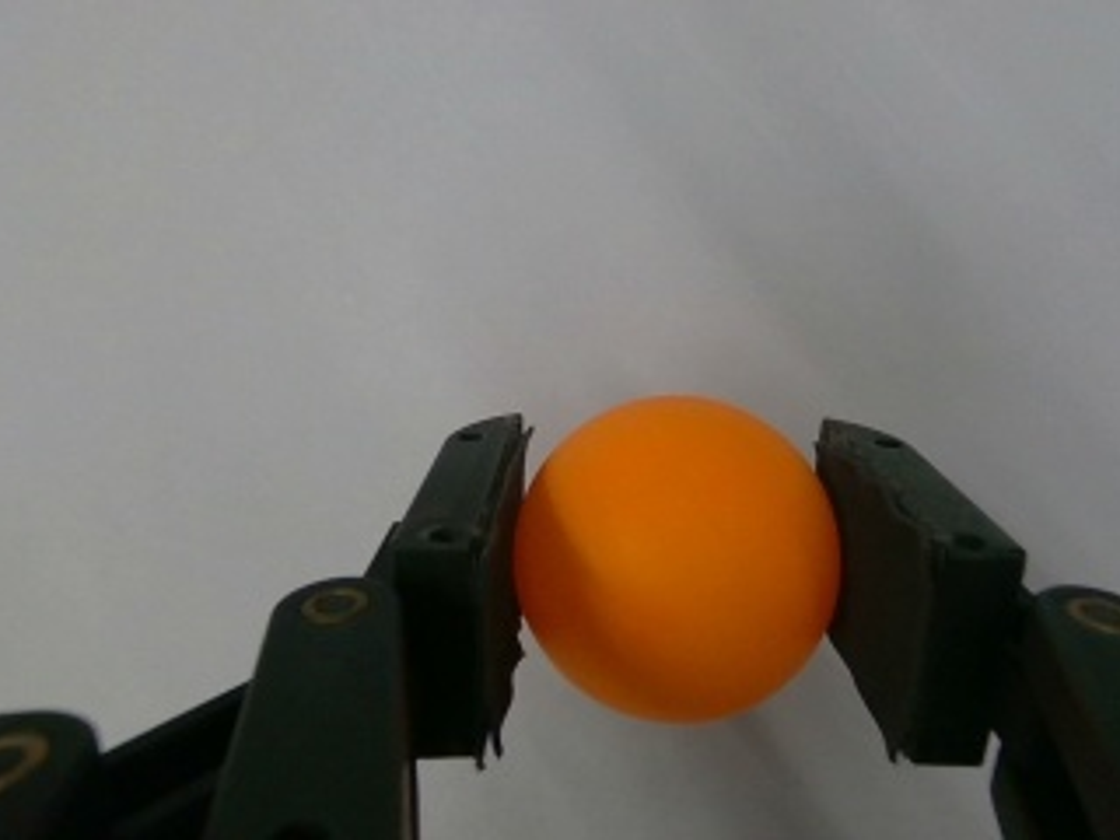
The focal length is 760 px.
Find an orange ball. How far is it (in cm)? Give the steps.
Position in the image: (673, 551)
Opposite edges: (560, 443), (791, 673)
Size in pixels = sqrt((791 - 560)**2 + (673 - 443)**2) = 326 px
True size ~ 3.6 cm
Distance from the camera = focal length * true size / size in pixels = 760 * 3.6 / 326 = 8.4 cm
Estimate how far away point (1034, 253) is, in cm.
15.0
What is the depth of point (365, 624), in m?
0.066
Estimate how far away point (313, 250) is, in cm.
16.2
